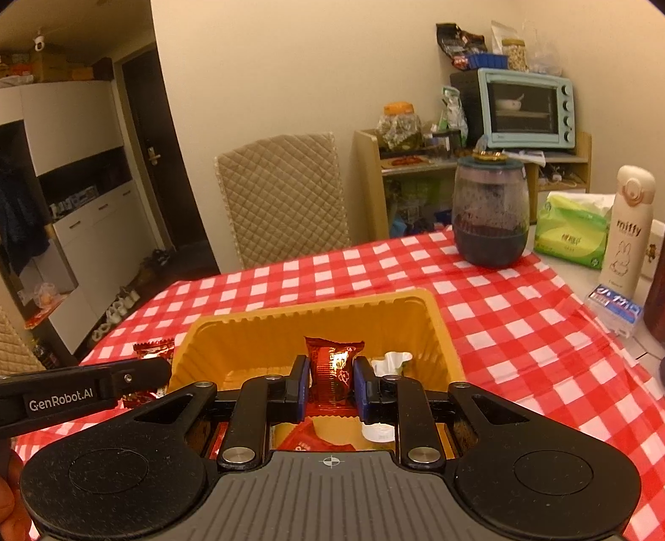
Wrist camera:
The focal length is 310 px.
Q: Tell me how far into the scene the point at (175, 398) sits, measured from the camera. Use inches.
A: 3.1 in.
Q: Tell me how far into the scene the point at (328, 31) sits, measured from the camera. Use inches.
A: 39.9 in.
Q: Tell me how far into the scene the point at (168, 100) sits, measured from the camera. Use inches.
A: 42.6 in.
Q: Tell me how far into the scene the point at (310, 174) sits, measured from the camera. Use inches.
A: 42.1 in.
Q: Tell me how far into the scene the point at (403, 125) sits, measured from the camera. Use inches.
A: 40.5 in.
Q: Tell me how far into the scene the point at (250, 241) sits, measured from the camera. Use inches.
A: 44.4 in.
